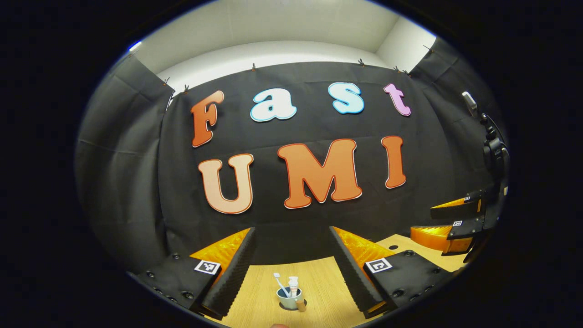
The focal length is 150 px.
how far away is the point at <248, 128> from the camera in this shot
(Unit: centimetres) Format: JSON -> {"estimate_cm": 68.7}
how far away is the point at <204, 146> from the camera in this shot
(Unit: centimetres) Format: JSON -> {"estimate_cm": 68.7}
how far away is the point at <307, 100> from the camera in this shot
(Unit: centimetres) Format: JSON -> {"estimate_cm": 69.8}
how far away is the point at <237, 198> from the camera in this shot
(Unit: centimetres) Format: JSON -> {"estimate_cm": 65.8}
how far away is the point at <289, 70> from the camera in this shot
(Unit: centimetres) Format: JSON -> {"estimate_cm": 71.7}
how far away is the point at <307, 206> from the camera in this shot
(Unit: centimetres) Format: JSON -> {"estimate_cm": 64.8}
